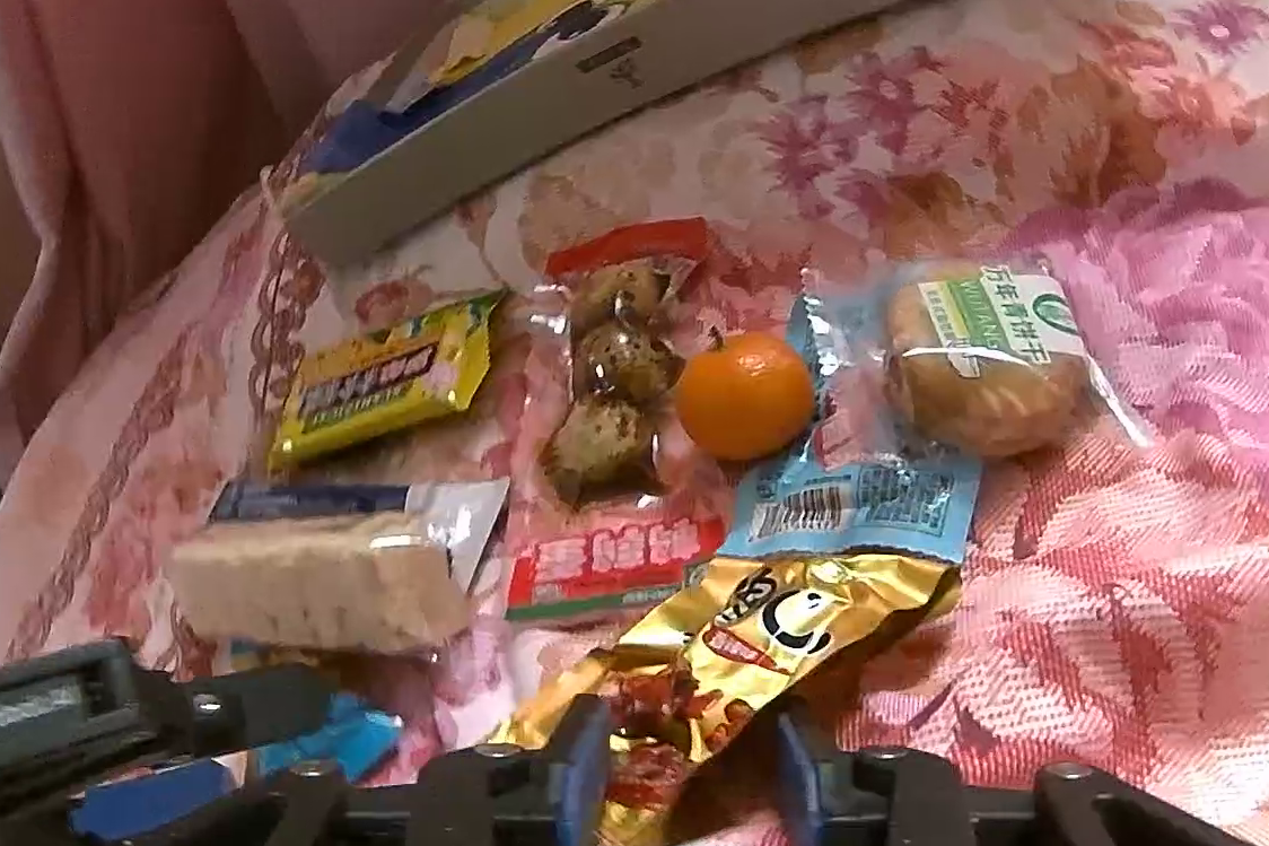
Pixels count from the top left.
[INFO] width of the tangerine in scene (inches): 1.5
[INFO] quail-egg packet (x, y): (620, 369)
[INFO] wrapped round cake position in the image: (987, 364)
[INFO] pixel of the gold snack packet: (772, 629)
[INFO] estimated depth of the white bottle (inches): not in frame
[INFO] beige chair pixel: not in view
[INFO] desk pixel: no desk visible
